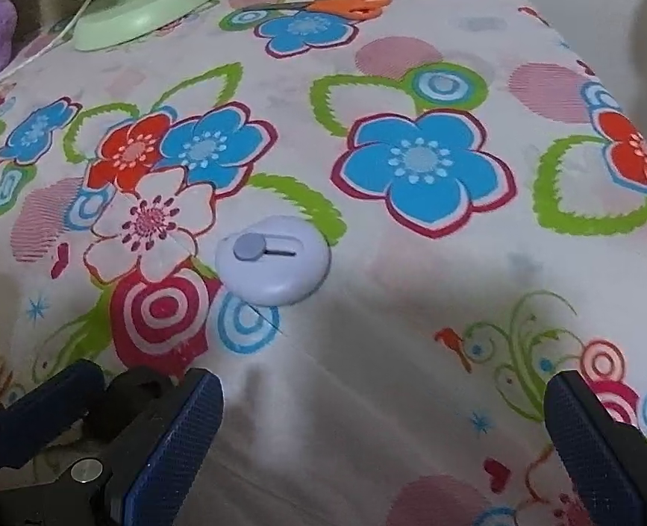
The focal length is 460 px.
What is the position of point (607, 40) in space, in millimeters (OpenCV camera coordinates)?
(418, -338, 534)

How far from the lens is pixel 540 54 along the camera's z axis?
251mm

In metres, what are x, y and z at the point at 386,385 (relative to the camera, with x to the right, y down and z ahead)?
(0.020, 0.040, 0.146)

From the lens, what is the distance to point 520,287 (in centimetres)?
15.9

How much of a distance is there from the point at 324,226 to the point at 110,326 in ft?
0.333

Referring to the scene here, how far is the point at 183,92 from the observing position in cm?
28.0

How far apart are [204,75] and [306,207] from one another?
156mm

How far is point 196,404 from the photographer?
0.338 ft

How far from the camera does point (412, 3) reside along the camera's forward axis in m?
0.314

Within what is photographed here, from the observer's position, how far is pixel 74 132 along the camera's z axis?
0.282 m

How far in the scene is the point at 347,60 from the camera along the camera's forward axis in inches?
10.61

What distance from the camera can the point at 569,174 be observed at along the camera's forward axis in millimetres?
187

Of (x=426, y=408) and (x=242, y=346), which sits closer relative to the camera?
(x=426, y=408)

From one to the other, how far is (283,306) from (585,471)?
0.118 meters

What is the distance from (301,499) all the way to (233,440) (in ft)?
0.099

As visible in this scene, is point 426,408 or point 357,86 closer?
point 426,408

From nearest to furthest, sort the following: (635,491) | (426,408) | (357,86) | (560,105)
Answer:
(635,491) < (426,408) < (560,105) < (357,86)

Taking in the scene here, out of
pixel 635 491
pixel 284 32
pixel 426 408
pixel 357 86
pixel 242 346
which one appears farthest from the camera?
pixel 284 32

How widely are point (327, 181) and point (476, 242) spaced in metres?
0.072

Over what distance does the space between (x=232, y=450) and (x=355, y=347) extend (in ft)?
0.181

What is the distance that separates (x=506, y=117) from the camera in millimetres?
216

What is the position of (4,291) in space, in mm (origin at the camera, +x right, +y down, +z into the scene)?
(-172, 16, 203)

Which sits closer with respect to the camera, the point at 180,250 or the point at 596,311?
the point at 596,311
